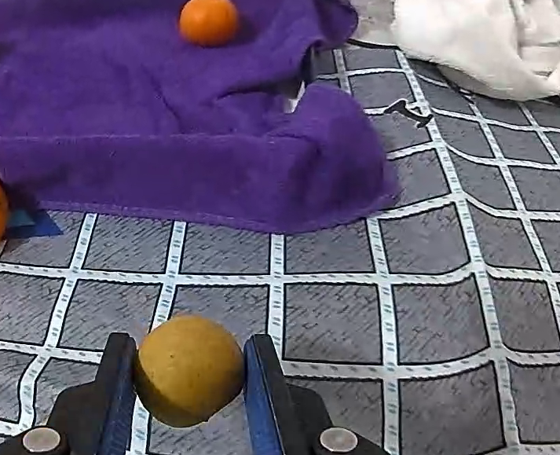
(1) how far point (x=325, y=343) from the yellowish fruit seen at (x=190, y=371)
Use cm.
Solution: Best guess: 7.7 cm.
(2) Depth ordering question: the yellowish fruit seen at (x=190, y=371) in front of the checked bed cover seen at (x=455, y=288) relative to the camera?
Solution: yes
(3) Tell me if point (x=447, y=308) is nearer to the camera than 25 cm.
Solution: yes
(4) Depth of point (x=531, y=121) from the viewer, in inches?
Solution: About 10.9 in from the camera.
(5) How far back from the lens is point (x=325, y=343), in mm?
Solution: I'd estimate 173 mm.
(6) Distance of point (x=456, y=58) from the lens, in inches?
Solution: About 10.7 in from the camera.
